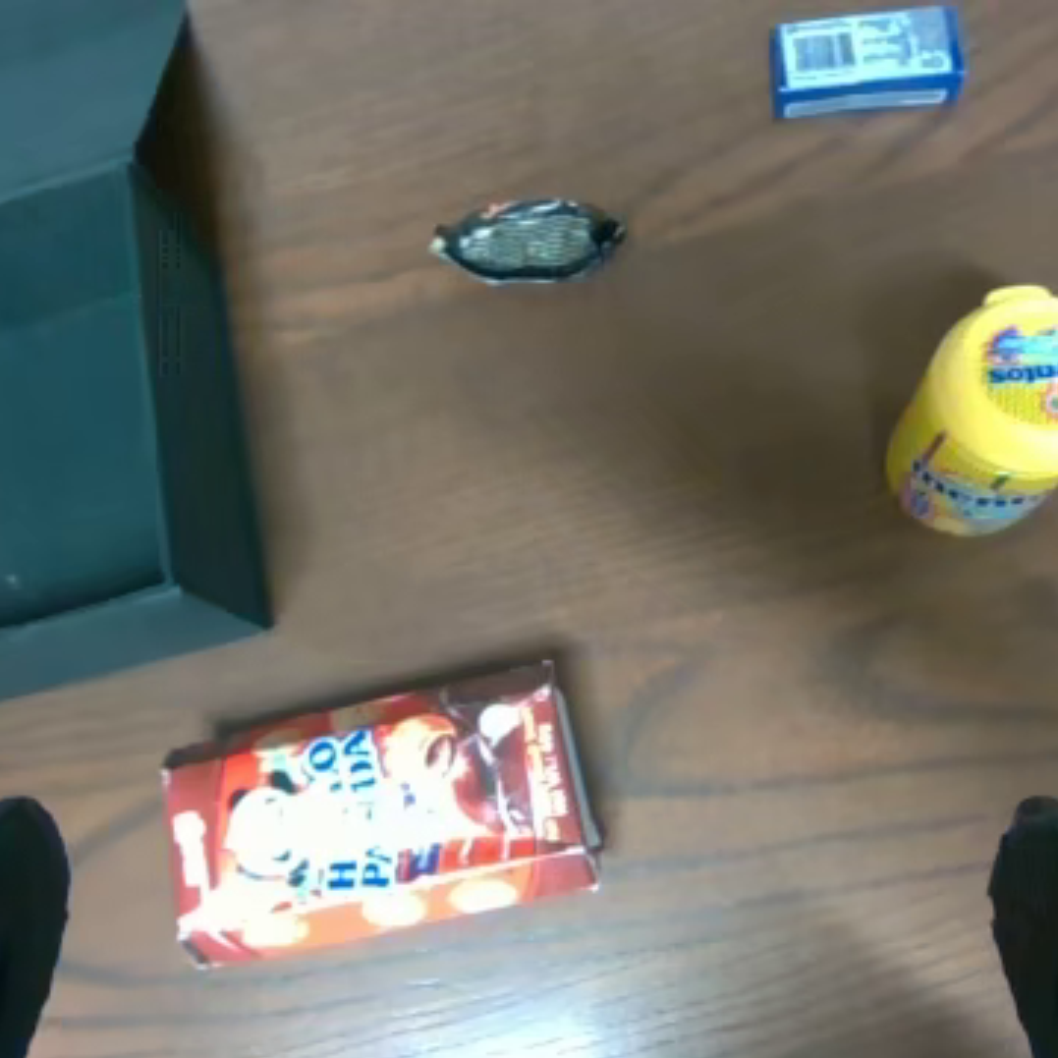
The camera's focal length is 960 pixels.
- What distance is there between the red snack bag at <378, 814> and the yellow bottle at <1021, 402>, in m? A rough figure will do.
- 0.24 m
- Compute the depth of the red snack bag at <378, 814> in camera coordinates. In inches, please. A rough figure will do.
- 13 in
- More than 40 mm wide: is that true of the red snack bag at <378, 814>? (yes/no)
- yes
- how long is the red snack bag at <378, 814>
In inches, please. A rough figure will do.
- 6 in
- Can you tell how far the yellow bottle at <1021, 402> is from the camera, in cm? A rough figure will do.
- 28 cm
